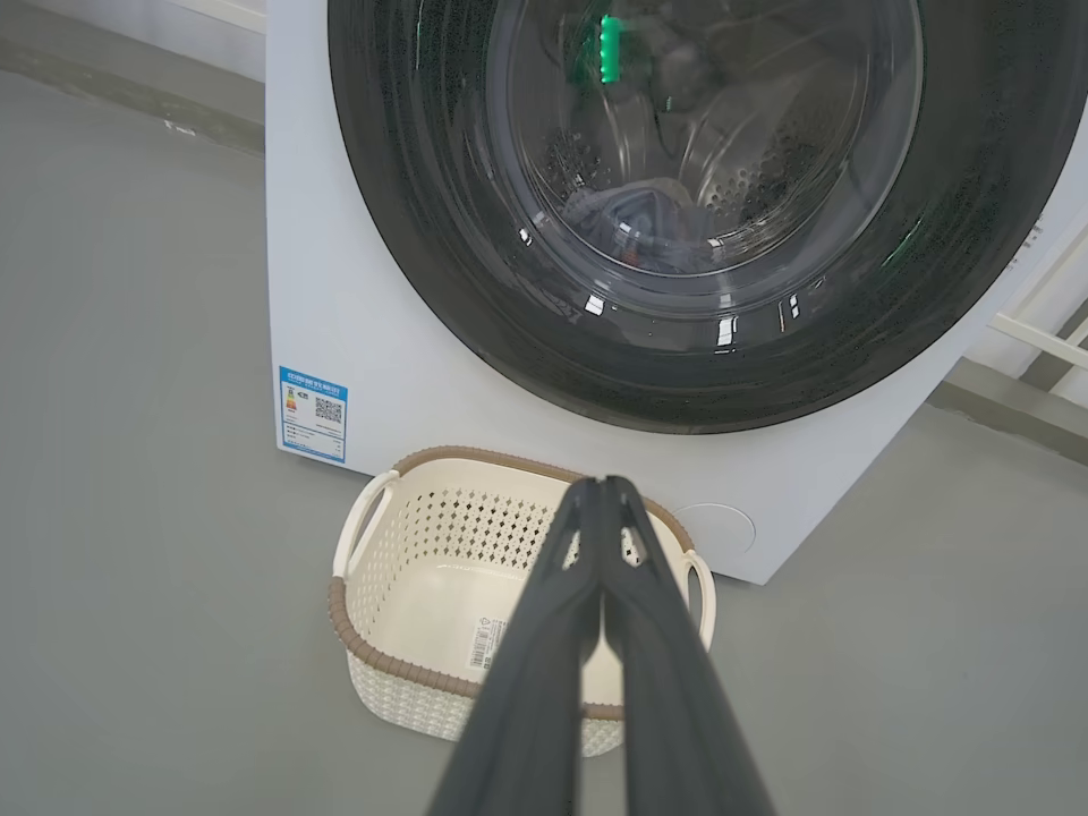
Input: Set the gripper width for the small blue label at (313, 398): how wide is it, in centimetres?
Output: about 6.5 cm
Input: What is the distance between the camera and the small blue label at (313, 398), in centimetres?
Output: about 52.1 cm
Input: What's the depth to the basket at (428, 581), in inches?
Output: about 20.7 in
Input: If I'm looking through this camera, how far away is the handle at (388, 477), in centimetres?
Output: about 44.0 cm
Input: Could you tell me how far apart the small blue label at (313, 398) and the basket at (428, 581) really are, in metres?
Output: about 0.207 m
